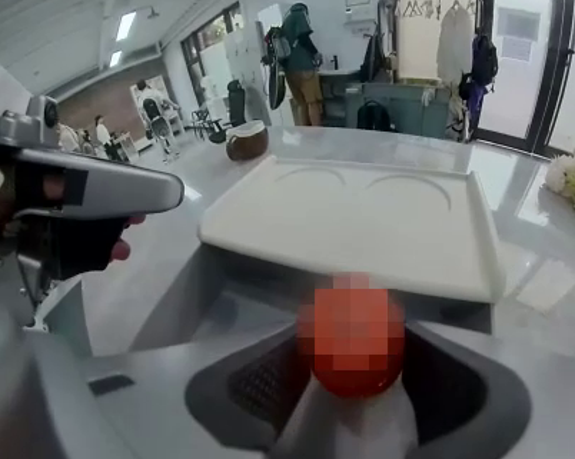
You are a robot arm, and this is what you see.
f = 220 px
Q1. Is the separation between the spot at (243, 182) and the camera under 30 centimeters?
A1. yes

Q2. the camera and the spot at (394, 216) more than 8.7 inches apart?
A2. no

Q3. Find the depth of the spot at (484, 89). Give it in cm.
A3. approximately 117.9 centimeters

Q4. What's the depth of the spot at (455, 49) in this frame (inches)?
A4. approximately 44.2 inches

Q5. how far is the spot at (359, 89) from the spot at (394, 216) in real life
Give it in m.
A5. approximately 2.184 meters

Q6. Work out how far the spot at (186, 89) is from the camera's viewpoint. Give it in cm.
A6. approximately 504.6 centimeters

